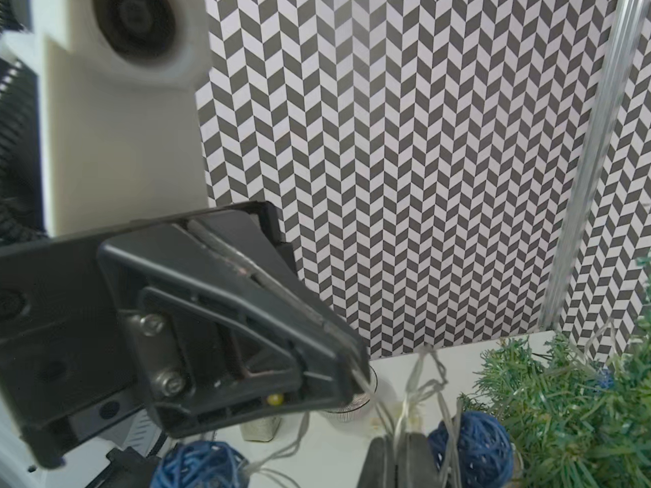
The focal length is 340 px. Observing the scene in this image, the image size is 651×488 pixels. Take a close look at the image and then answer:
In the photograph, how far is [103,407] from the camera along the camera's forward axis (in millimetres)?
114

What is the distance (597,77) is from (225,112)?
65.2 centimetres

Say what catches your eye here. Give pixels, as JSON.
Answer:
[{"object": "balls", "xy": [470, 452]}, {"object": "string", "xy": [411, 392]}]

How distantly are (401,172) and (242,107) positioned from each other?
0.284m

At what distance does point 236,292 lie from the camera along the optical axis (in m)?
0.088

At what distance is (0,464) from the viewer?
1.067 feet

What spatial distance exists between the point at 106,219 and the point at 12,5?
0.056 m

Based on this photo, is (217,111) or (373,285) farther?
(373,285)

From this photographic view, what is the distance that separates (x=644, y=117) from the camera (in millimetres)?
512

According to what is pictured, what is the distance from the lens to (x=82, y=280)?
0.339ft

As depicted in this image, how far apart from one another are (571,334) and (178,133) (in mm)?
872

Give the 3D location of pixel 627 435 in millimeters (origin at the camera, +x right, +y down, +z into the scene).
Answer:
(129, 76, 126)

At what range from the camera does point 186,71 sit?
4.10 inches

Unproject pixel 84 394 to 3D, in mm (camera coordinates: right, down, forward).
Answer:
(-72, 43, 109)

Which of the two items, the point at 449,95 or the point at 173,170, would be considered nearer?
the point at 173,170

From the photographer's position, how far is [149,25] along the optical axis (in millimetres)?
97

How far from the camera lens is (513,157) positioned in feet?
2.013

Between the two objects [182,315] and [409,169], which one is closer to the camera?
[182,315]
